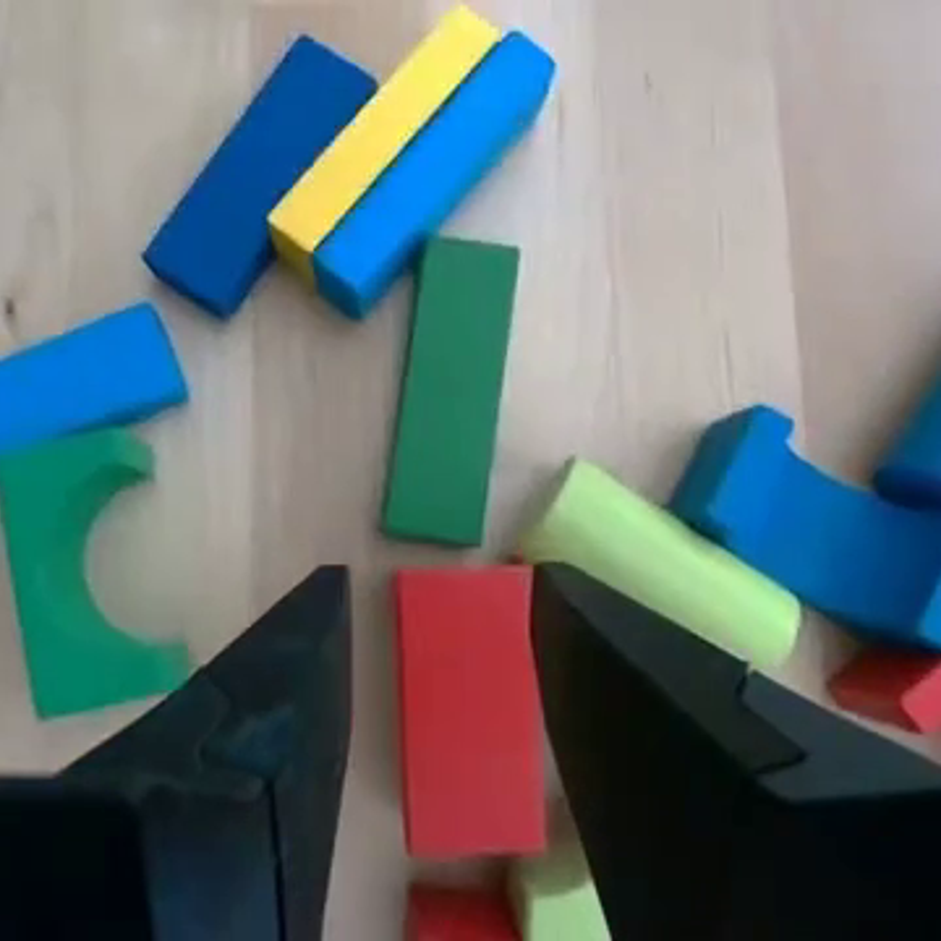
Q1. How far do the fingertips need to slide left or right to match up with the blue block at 98,377 (centimeters)? Round it.
A1. left by 7 cm

Q2. Pick whichever of the red block at 474,788 and the green block at 469,270 is closer to the fingertips.
A2. the red block

Q3. How much approach distance remains between the fingertips and the blue block at 98,377 (centimeters)? Round it.
A3. ~10 cm

